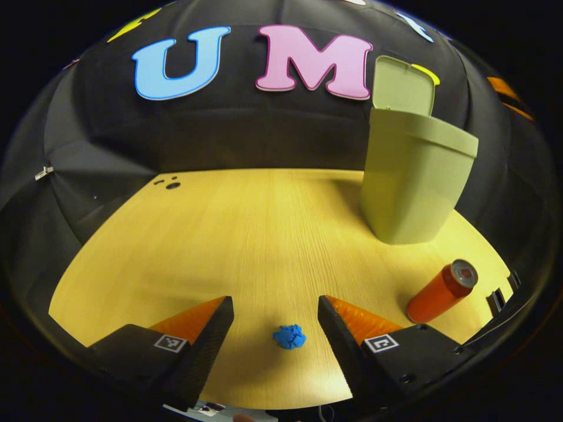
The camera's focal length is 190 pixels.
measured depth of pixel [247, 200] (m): 0.473
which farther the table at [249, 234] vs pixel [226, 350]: table at [249, 234]
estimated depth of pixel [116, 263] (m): 0.252
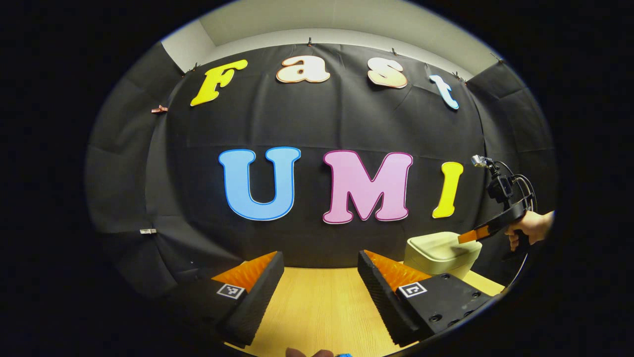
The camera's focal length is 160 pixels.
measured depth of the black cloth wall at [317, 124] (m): 0.555
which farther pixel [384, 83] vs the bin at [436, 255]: pixel [384, 83]
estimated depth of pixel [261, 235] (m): 0.607
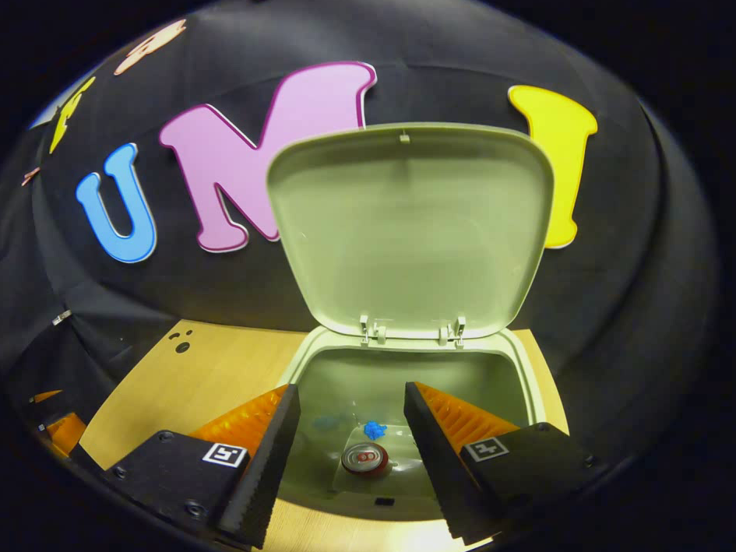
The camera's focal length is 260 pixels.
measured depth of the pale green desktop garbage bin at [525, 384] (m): 0.152
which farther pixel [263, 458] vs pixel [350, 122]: pixel [350, 122]
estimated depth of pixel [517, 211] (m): 0.138
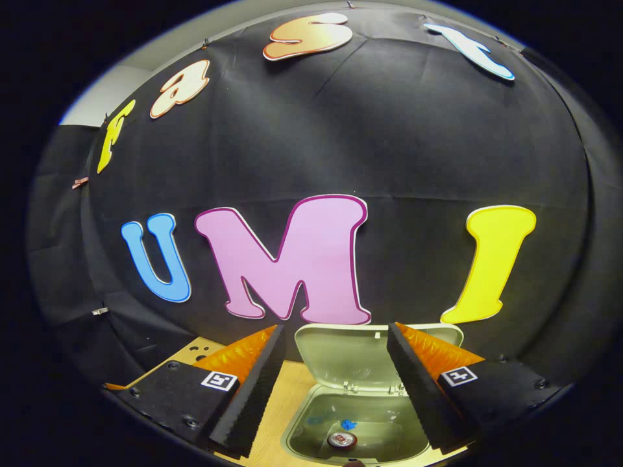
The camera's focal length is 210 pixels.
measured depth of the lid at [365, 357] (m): 0.198
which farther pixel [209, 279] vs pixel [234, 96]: pixel [209, 279]
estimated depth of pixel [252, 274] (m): 0.403
